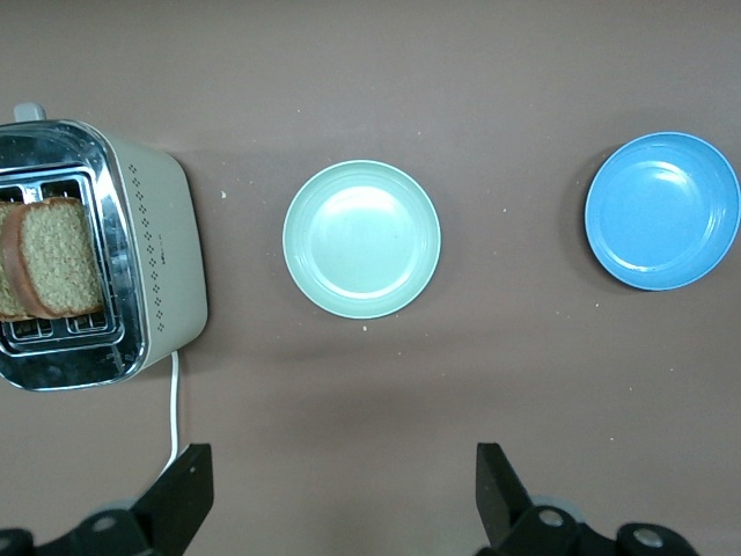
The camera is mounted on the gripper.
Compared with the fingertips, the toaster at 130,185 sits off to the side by 223 mm to the left.
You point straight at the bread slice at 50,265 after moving 270 mm to the left and 57 mm up.
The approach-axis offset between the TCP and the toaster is 273 mm.
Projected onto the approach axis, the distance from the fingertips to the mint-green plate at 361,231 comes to 427 mm.
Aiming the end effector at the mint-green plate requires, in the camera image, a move up.
